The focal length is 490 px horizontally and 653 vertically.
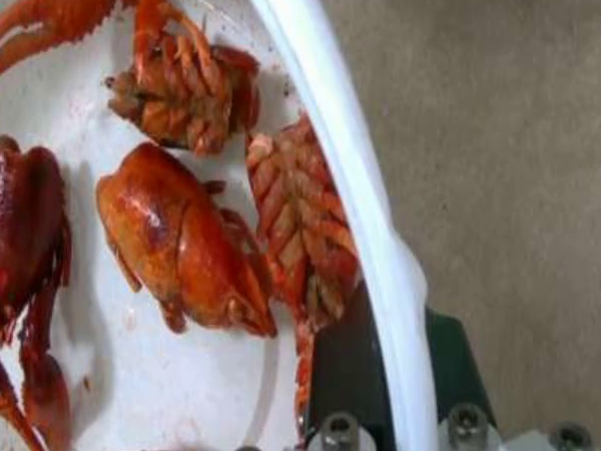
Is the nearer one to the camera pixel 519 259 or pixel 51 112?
pixel 51 112

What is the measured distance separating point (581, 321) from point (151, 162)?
2.159ft

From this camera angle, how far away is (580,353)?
641 mm

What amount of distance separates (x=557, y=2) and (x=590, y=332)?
0.34 m

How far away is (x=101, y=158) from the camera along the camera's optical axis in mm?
177

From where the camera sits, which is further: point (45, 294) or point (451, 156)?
point (451, 156)

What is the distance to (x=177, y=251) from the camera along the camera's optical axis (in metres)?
0.15

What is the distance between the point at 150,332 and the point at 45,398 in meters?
0.04

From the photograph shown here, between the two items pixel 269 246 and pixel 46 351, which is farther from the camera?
pixel 46 351

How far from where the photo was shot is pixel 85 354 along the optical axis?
0.19 meters

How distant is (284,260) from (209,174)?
0.04 meters

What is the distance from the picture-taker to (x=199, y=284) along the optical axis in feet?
0.48

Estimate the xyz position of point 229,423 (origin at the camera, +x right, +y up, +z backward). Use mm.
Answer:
(-24, -52, -171)

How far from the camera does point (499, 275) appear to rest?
27.16 inches

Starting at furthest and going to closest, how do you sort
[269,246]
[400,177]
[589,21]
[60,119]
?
[400,177]
[589,21]
[60,119]
[269,246]

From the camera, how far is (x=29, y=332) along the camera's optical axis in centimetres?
18.0

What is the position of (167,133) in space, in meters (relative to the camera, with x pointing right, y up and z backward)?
(-0.041, 0.021, -0.159)

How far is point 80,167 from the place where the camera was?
180 mm

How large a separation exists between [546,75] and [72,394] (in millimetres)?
653

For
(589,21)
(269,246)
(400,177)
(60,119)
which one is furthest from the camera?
(400,177)

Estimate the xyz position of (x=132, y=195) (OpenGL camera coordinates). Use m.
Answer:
(-0.050, 0.006, -0.151)

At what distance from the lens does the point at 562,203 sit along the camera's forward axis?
25.34 inches

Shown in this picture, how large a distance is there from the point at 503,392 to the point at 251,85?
2.167ft
